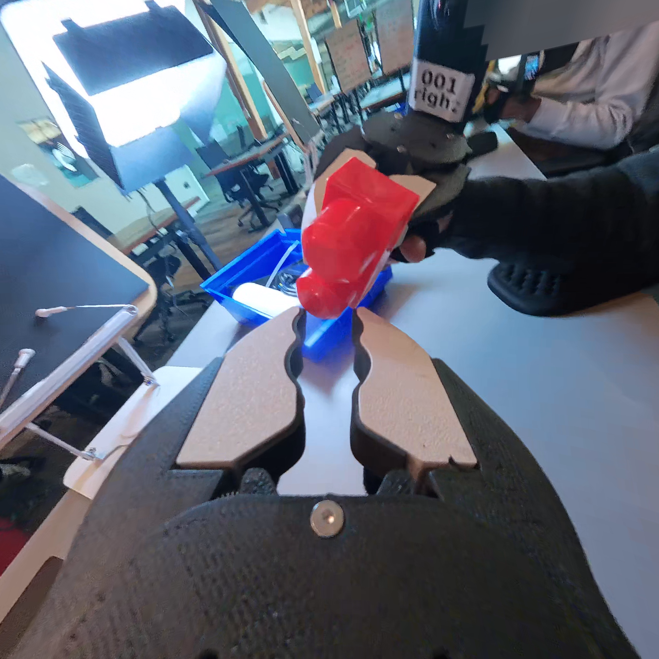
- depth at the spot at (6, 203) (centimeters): 35.7
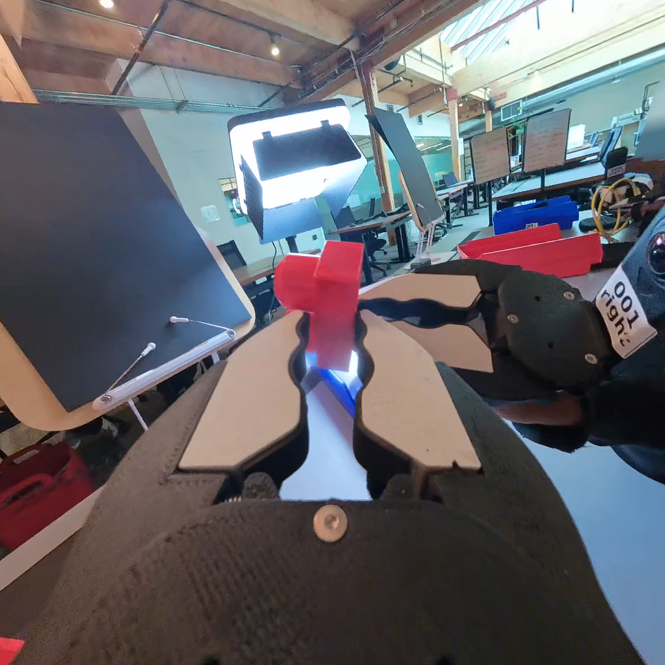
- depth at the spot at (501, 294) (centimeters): 16.5
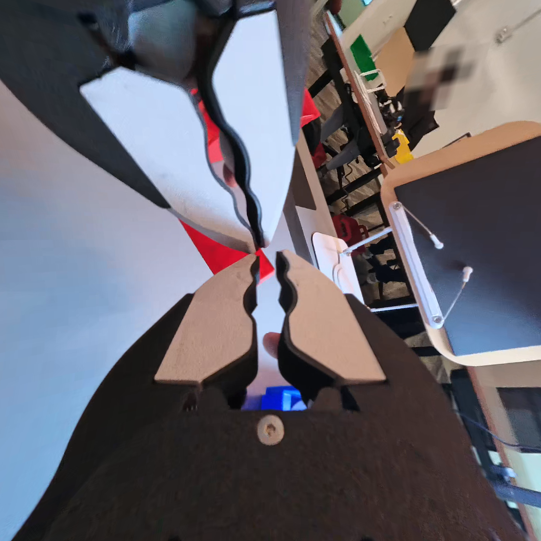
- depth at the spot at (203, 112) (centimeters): 24.8
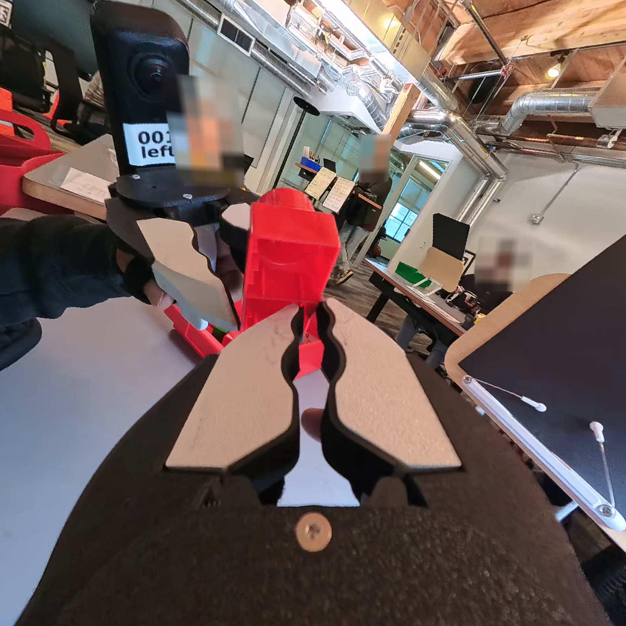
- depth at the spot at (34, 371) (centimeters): 31.2
